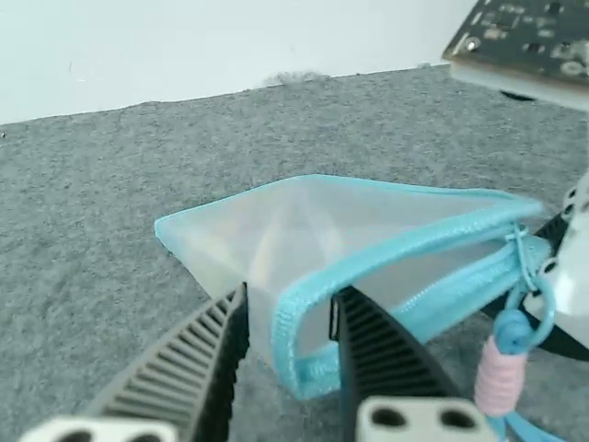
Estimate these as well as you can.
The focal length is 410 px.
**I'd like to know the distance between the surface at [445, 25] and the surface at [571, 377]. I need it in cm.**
40.1 cm

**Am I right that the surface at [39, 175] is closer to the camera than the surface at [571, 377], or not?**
no

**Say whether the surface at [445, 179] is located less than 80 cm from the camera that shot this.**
yes

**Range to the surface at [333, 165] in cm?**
35.9 cm

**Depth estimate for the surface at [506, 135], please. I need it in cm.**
36.8 cm

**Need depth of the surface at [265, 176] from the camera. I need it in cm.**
35.1 cm

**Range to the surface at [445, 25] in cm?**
47.3 cm

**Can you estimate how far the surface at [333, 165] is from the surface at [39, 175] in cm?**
26.4 cm

